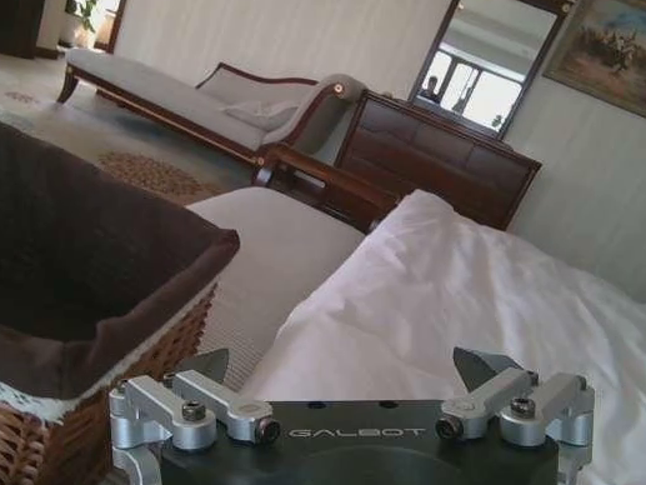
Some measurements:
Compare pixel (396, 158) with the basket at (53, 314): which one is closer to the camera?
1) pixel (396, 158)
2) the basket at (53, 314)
2
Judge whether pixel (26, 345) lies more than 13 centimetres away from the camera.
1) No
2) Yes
2
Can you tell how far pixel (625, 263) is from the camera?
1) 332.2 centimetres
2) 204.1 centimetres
1
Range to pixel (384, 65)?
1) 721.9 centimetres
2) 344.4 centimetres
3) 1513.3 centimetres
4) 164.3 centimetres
2
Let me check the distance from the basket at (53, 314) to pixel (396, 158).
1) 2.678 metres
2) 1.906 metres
1
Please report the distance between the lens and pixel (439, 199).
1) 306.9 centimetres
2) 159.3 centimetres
2
